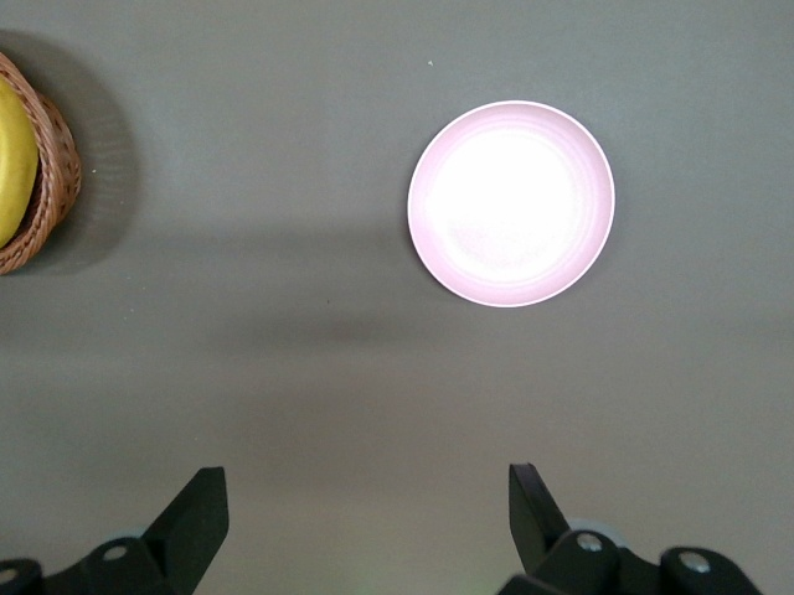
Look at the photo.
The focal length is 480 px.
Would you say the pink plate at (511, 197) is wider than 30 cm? no
